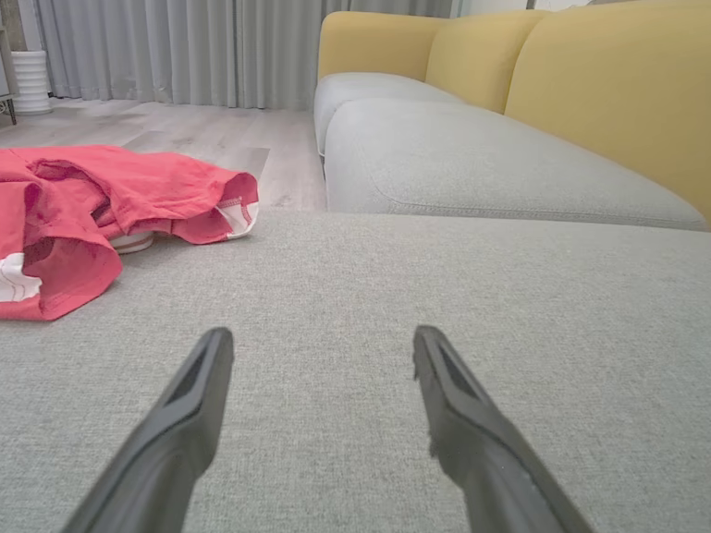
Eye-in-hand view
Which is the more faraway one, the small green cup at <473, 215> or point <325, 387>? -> This image doesn't seem to have a small green cup in it.
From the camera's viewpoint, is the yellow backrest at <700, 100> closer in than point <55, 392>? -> No
